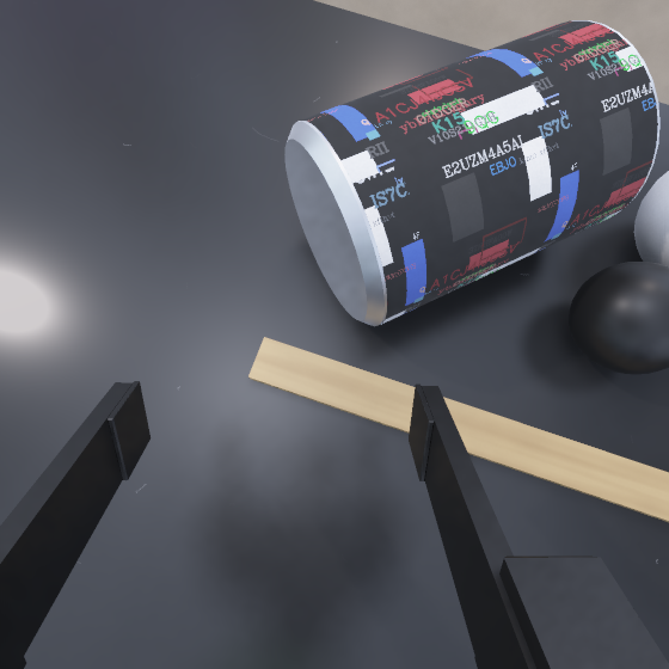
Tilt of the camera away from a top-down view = 16 degrees
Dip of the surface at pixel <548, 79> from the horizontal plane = 0 degrees
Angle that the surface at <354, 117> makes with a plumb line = 67 degrees
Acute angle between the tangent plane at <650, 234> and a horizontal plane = 83 degrees
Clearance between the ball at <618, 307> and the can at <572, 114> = 17 mm
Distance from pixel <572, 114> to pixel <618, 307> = 66 mm
